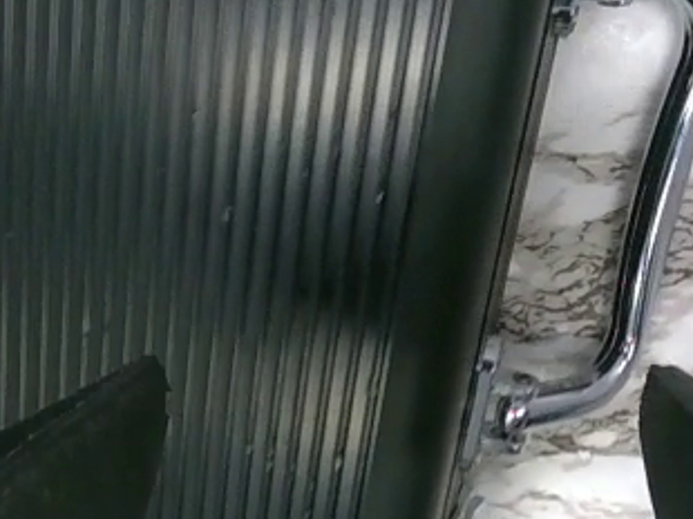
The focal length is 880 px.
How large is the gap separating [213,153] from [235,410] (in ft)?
0.178

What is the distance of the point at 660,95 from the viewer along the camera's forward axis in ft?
0.661

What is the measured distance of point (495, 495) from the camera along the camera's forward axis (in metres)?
0.245

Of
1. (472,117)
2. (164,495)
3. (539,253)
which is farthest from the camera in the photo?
(539,253)

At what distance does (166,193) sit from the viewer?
179 millimetres

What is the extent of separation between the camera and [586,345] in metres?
0.224

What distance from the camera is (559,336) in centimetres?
22.5

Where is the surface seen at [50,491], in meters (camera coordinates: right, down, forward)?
(-0.036, 0.028, 0.109)

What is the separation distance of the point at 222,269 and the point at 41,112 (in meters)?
0.049

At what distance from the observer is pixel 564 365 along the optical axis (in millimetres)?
227

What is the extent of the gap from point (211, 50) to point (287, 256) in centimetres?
4.1

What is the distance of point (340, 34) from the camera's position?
159 mm

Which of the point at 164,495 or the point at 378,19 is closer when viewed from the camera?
the point at 378,19

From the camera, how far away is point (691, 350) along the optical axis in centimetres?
21.6

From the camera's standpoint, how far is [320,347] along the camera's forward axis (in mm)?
176

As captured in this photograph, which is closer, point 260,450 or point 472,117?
point 472,117

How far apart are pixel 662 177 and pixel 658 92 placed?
0.020 metres

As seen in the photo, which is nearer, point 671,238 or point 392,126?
point 392,126

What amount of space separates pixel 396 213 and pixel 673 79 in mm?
81

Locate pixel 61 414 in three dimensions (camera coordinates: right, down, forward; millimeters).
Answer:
(-38, 21, 120)

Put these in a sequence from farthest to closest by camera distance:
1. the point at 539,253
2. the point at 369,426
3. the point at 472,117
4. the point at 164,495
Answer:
the point at 539,253 > the point at 164,495 > the point at 369,426 > the point at 472,117

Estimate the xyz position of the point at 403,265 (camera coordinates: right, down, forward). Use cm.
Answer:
(1.1, 0.1, 16.6)
